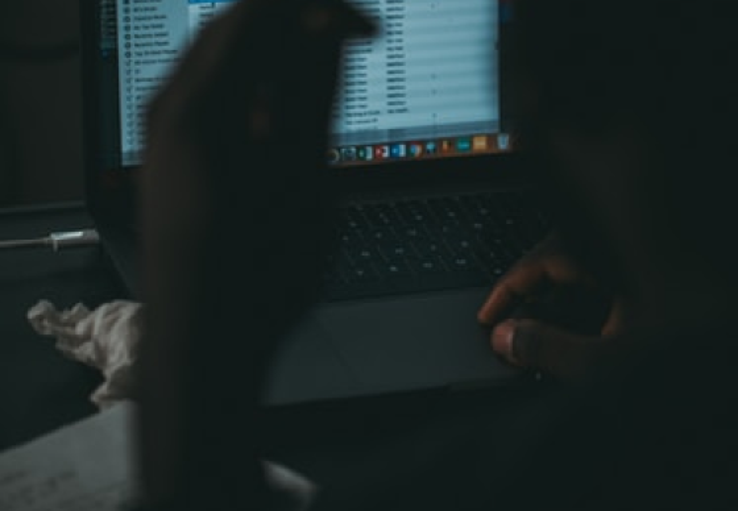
Find the depth of the crumpled white tissue located at x=96, y=341. I need it in feet. Just the number. Answer: 4.6
